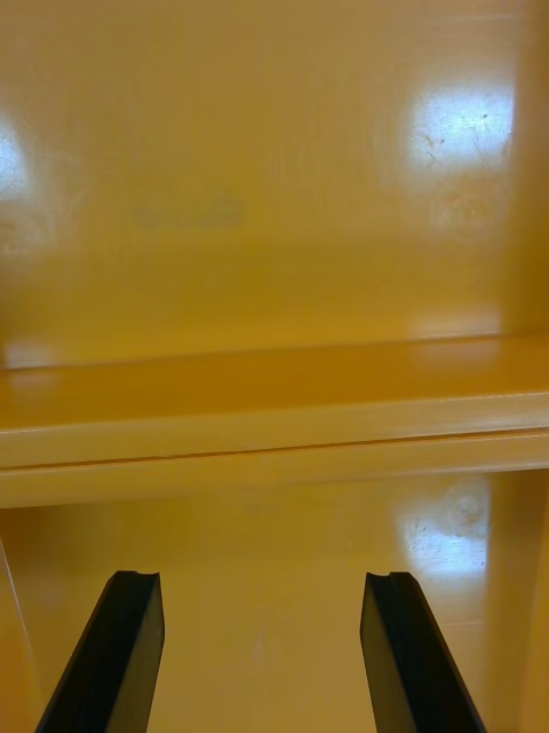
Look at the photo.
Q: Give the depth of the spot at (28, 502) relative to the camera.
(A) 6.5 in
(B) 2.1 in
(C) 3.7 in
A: (A)
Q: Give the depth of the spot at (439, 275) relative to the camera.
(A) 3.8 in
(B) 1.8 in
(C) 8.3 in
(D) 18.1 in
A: (C)
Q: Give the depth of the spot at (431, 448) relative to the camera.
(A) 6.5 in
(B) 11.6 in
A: (A)
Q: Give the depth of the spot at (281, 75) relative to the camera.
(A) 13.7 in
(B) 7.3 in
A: (B)
